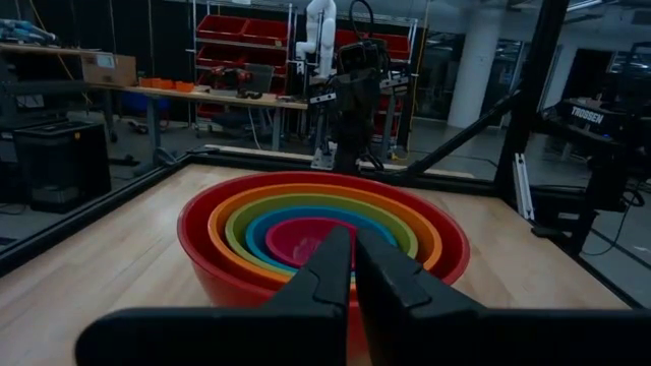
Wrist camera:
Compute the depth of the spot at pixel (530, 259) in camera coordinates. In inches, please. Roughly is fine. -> 19 inches
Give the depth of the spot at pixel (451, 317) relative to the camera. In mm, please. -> 46 millimeters
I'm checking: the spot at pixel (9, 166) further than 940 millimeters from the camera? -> Yes
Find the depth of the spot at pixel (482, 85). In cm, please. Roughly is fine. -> 484 centimeters
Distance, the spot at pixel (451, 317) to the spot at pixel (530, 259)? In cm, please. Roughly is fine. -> 54 centimeters
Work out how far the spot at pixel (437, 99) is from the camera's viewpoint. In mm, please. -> 5019 millimeters
